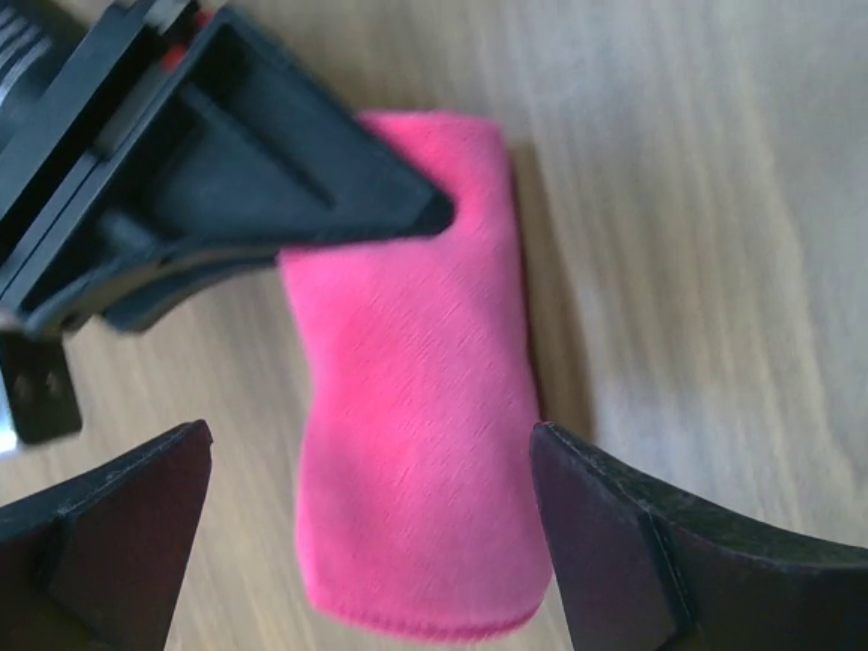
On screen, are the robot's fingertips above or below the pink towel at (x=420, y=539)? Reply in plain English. In the 2D image, the robot's fingertips are above the pink towel at (x=420, y=539).
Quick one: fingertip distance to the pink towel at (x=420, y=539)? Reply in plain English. From the end effector fingertips to the pink towel at (x=420, y=539) it is 1.6 in.
